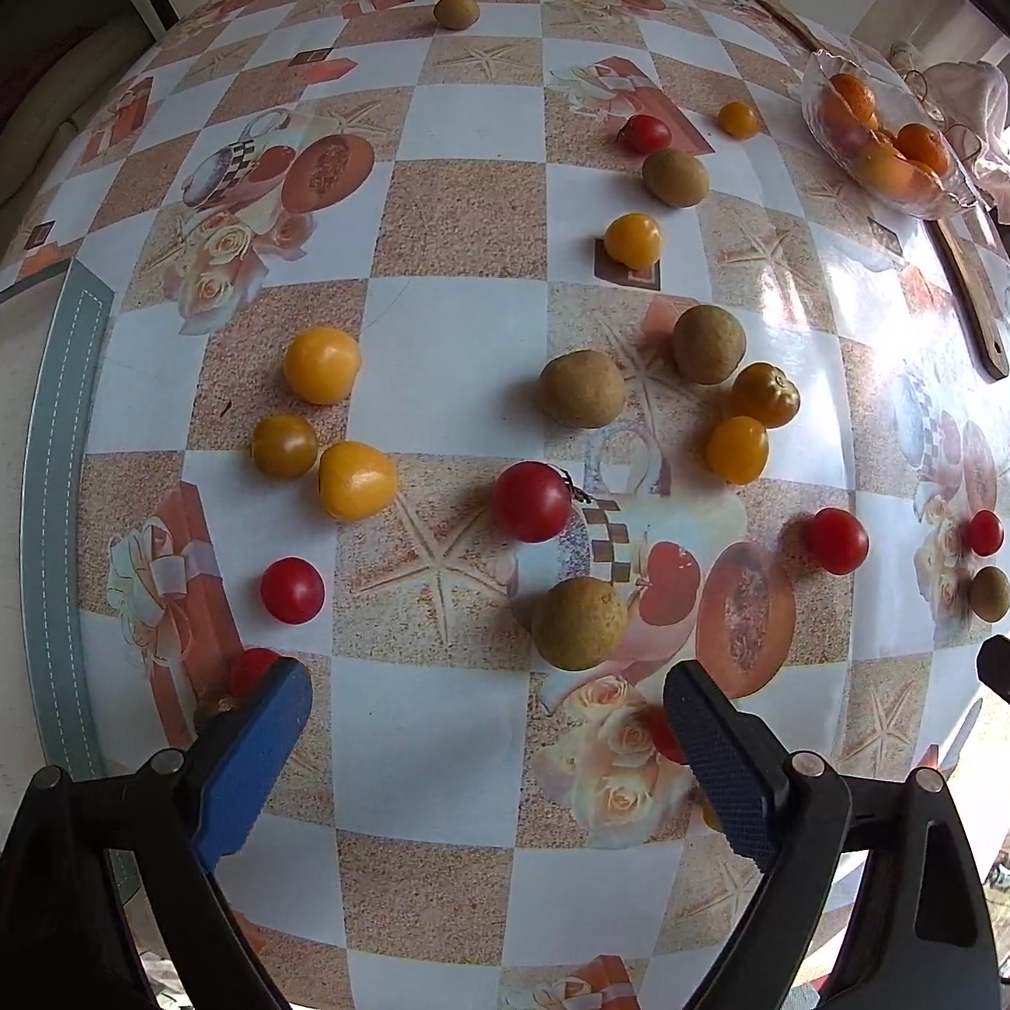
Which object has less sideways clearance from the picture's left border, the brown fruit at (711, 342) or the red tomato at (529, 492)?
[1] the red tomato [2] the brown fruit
[1]

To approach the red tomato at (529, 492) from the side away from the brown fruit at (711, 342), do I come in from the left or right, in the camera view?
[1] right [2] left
[2]

